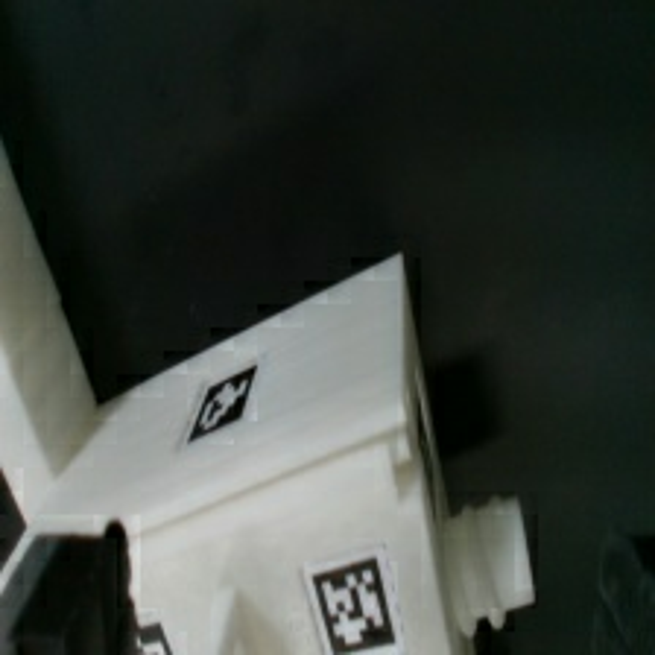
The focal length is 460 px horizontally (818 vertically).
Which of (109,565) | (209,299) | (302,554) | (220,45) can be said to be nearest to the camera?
(109,565)

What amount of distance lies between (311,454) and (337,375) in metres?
0.02

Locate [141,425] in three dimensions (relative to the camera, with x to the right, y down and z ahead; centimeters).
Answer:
(-7.0, 2.1, 17.1)

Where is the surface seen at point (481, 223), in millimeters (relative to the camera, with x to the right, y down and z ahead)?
(52, -19, 161)

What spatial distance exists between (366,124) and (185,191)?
0.07 metres

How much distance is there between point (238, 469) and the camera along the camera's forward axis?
0.13 m

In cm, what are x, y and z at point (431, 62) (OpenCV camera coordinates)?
(3.2, -4.7, 15.0)

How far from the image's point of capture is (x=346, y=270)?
17.1 centimetres

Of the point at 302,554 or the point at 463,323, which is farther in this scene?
the point at 463,323

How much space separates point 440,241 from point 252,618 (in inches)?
3.73

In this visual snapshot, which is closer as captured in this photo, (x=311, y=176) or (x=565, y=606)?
(x=311, y=176)

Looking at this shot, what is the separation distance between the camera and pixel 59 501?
16.3 centimetres

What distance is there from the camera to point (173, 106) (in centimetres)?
16.3

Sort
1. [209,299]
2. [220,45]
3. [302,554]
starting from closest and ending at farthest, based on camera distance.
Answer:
[302,554], [220,45], [209,299]

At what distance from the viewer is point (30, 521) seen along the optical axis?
0.585ft

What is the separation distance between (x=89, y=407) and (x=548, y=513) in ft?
0.63

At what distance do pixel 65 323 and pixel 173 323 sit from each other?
0.05 meters

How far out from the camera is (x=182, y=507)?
5.30 inches

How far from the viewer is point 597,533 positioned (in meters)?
0.19

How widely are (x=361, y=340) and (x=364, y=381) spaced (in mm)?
15

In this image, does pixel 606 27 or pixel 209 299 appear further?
pixel 209 299

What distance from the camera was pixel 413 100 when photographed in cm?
15.3

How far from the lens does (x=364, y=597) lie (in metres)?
0.13
